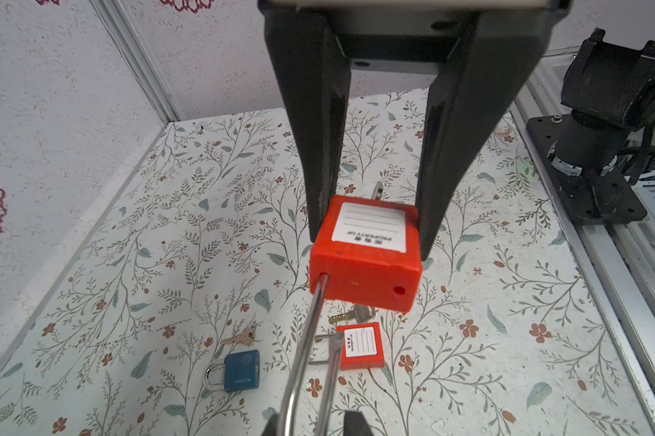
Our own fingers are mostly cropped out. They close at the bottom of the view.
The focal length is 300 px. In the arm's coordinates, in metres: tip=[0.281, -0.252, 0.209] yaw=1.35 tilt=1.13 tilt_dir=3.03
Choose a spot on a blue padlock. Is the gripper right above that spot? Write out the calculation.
Blue padlock: at (241, 371)
Where the gripper would land: (313, 429)
Offset right in the picture ≈ -0.120 m
Offset up in the picture ≈ 0.087 m
Picture right, in the arm's axes = (cos(yaw), sin(yaw)) = (cos(1.35), sin(1.35)) = (0.219, 0.976)
Picture up, in the arm's axes = (-sin(yaw), cos(yaw)) = (-0.976, 0.219)
Move = offset right × picture right + offset up × picture up = -0.120 × (0.219, 0.976) + 0.087 × (-0.976, 0.219) = (-0.111, -0.098) m
New position = tip + move = (0.281, -0.252) + (-0.111, -0.098) = (0.170, -0.350) m
Distance to move = √((-0.111)² + (-0.098)²) = 0.148 m
Lined up (within 0.02 m)? 0.148 ≥ 0.02, so no
